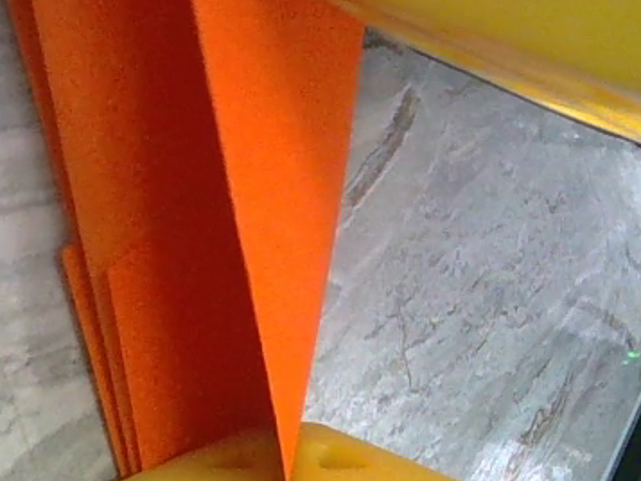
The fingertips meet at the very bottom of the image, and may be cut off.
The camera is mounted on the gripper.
For the tool tip to get to the orange paper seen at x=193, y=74, move it 9 mm to the left, 53 mm up and 0 mm back.
